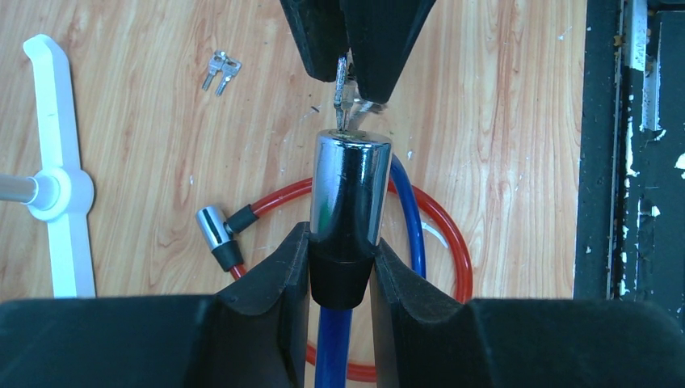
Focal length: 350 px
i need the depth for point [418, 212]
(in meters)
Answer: 0.283 meters.
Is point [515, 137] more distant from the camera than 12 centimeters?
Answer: Yes.
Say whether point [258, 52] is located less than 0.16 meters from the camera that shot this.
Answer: No.
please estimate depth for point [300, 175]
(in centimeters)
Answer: 32.7 centimeters.
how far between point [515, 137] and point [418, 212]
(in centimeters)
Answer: 10.6 centimeters.
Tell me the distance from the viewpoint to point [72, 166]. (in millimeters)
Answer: 367 millimeters.
